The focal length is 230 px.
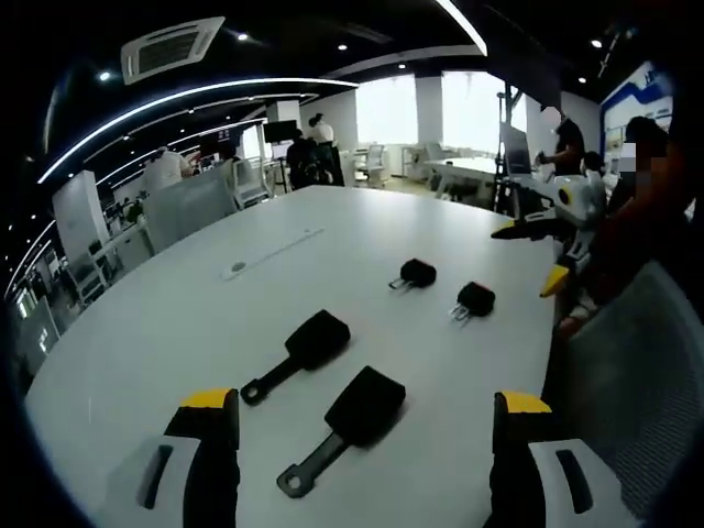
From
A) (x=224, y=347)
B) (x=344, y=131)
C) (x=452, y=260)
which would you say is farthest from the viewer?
(x=344, y=131)

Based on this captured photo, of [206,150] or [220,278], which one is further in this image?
[206,150]

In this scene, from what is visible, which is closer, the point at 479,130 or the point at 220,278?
the point at 220,278

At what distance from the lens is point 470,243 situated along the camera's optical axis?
0.49 metres

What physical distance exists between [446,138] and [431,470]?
14.252 feet

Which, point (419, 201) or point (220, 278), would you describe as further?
point (419, 201)

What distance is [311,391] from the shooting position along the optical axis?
23.7cm

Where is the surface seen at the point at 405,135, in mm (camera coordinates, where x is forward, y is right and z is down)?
(3723, 797, -2734)

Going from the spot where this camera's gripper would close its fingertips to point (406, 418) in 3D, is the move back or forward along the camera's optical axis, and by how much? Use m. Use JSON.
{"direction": "forward", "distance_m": 0.087}

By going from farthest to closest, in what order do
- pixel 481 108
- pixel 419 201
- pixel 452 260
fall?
1. pixel 481 108
2. pixel 419 201
3. pixel 452 260

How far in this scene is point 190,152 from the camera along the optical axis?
13.182ft

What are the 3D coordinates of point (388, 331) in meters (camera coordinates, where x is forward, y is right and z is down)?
(0.302, 0.034, 0.067)

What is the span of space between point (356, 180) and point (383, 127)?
137.8 centimetres

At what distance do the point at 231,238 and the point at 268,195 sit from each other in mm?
2069

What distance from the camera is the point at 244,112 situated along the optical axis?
4.24m

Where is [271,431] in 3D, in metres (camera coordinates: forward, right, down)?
(0.194, -0.097, 0.158)

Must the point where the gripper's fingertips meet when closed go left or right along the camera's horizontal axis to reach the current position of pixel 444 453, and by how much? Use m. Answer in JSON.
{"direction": "right", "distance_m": 0.074}

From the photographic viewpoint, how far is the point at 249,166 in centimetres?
217.3

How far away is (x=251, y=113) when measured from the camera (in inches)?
173.92

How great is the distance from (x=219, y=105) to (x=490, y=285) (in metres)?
5.89

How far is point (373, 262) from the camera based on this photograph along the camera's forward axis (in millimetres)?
447

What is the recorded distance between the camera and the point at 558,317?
0.28m

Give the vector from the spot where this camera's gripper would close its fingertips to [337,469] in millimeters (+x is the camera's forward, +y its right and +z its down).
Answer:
(47, -27, 115)

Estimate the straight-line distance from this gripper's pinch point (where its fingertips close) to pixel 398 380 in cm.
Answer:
14.1

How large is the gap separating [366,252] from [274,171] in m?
4.13

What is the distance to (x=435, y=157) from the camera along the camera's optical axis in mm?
2081

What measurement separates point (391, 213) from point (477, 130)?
3.64m
